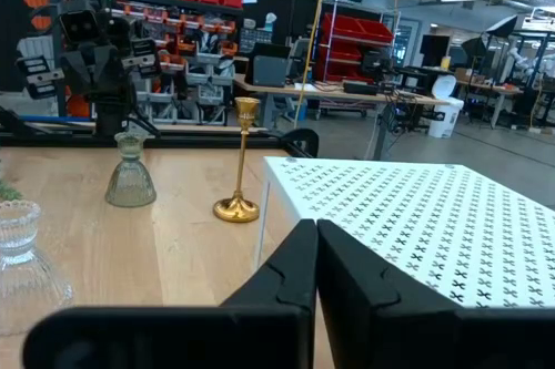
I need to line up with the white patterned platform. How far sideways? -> Probably 121 millimetres to the right.
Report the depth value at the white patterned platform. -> Looks like 215 millimetres.
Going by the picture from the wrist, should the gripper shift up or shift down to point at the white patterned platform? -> In the picture, down.
